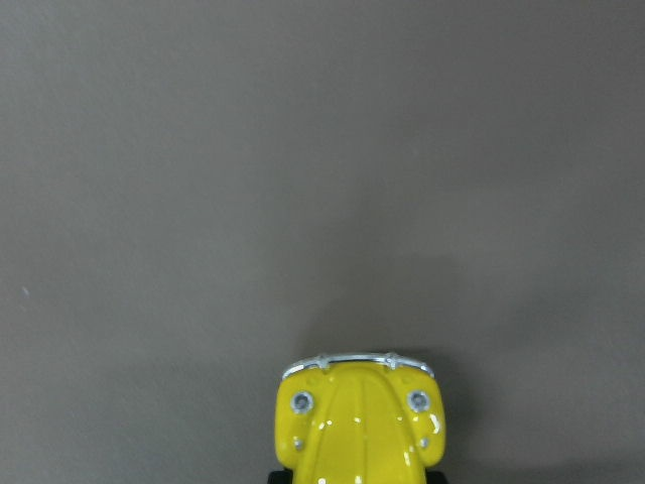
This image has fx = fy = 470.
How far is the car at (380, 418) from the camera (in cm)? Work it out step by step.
Real span ≈ 4.7 cm
Edge pixels: (275, 418), (444, 418)
Span in the image = 444 − 275 = 169 px
Depth = focal length × real span ÷ span in the image = 470 × 4.7 ÷ 169 = 13.1 cm
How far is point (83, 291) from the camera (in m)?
0.154
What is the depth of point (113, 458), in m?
0.165
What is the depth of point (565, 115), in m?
0.147
